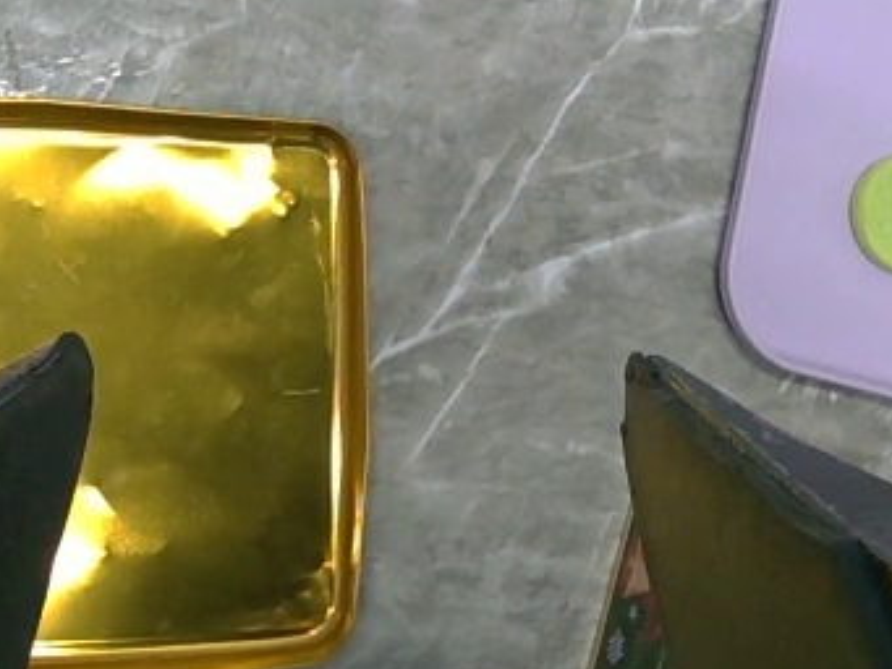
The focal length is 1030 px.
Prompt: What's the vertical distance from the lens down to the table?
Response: 34.2 cm.

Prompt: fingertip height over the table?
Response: 19.4 cm.

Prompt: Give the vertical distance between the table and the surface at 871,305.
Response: 0.0 cm.

